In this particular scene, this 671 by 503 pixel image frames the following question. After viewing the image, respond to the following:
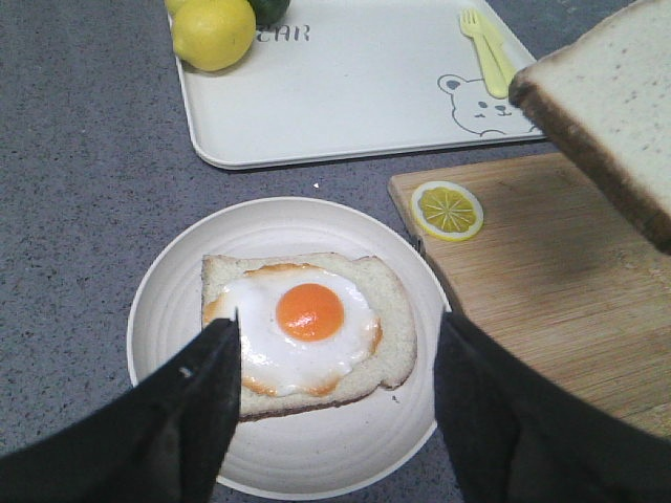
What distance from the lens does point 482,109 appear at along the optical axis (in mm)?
511

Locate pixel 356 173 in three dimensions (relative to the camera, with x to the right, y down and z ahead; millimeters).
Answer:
(17, -47, 436)

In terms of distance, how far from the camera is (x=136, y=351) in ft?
0.95

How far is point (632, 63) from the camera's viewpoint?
0.26 m

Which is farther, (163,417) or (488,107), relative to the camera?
(488,107)

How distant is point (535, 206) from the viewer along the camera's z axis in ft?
1.37

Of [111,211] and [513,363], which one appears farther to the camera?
[111,211]

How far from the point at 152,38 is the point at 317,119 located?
7.42 inches

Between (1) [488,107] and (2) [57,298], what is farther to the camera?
(1) [488,107]

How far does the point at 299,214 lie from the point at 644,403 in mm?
256

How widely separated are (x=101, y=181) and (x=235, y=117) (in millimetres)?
124

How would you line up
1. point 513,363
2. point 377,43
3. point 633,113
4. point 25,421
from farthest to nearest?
1. point 377,43
2. point 25,421
3. point 633,113
4. point 513,363

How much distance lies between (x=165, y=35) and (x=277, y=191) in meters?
0.23

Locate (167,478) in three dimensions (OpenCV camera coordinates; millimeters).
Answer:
(-25, 37, 77)

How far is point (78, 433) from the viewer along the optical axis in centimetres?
7.1

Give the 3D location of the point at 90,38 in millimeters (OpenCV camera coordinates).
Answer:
(-233, -180, 492)

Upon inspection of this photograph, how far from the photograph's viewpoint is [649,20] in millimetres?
270

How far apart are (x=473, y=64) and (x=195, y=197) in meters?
0.34

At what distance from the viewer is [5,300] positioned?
1.055 feet

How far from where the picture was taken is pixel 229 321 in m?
0.11

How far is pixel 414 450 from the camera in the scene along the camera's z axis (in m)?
0.28

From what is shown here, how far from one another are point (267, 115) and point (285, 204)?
12.3 centimetres

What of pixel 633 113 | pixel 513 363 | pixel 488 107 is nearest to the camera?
pixel 513 363
